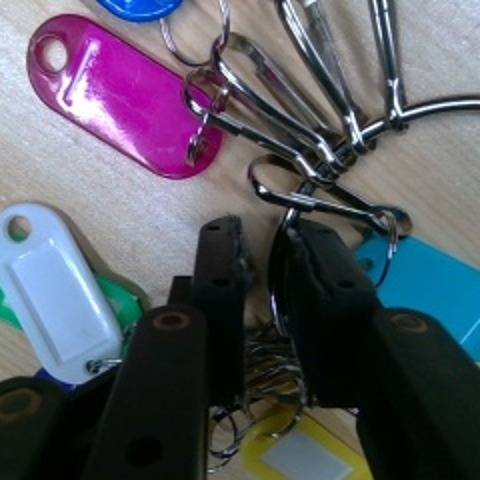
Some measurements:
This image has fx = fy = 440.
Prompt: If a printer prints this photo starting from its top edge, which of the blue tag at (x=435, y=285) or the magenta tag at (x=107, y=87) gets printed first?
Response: the magenta tag

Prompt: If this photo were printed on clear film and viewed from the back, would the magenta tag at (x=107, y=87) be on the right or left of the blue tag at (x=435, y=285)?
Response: right

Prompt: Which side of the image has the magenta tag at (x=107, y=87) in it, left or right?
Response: left

